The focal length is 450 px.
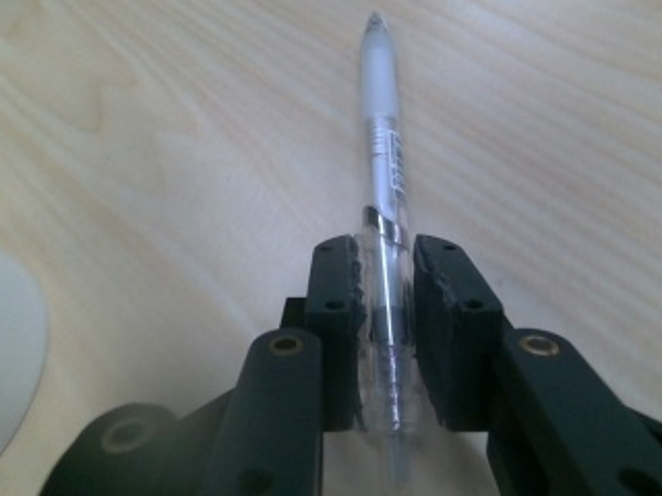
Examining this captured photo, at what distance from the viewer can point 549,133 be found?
0.437ft

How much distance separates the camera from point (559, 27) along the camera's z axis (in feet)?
0.51

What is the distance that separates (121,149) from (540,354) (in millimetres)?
143

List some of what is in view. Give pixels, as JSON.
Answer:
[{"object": "clear pen", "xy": [383, 207]}]

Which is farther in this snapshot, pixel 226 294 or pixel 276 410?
pixel 226 294

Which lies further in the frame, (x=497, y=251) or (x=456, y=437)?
(x=497, y=251)

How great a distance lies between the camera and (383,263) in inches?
3.78

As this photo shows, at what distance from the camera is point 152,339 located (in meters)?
0.12

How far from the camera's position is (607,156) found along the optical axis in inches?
4.99

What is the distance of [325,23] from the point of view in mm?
171

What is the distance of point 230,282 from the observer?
12.3 cm

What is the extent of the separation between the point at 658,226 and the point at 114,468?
0.430ft

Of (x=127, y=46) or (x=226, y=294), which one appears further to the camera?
(x=127, y=46)

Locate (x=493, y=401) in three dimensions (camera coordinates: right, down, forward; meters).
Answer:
(0.027, 0.025, 0.073)

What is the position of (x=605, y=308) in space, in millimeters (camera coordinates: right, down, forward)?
(66, 15, 106)

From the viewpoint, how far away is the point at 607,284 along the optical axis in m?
0.11

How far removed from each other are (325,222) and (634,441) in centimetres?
9.1
